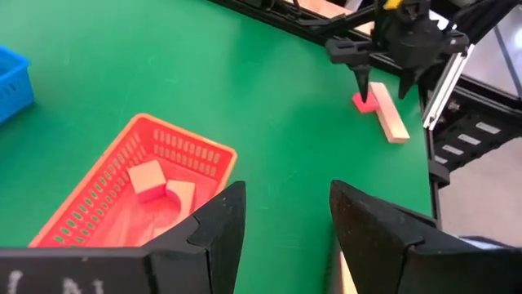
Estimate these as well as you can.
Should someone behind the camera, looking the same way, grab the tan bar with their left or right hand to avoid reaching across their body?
right

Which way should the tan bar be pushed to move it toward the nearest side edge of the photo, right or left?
right

